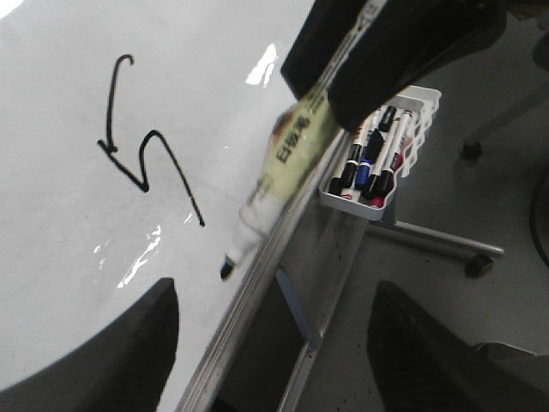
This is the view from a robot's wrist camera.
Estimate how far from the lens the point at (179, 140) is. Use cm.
30.1 centimeters.

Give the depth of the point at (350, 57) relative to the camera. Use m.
0.142 meters.

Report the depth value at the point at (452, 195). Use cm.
130.1 centimeters.

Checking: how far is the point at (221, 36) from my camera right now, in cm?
33.7 centimeters.

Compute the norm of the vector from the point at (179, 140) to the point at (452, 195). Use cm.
117.3 centimeters.

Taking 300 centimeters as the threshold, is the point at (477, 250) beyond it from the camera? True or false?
False.

